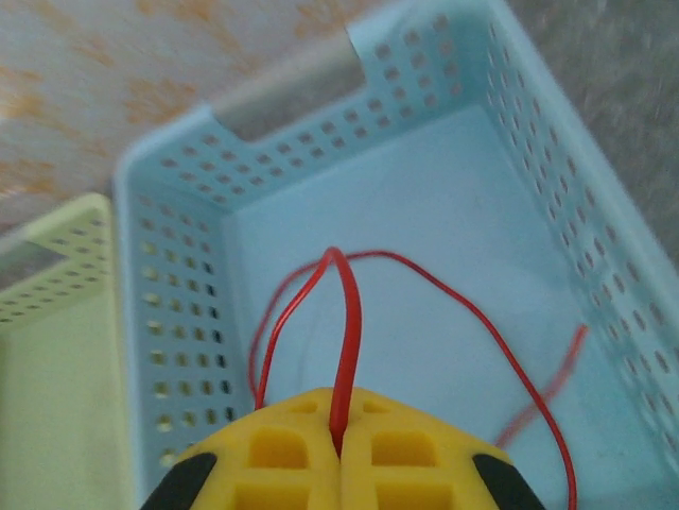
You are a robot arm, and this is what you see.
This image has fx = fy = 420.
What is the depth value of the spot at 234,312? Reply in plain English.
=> The camera is 26.8 cm from the spot at 234,312.
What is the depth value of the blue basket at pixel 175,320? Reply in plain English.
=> The camera is 21.9 cm from the blue basket at pixel 175,320.
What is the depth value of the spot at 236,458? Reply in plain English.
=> The camera is 6.3 cm from the spot at 236,458.
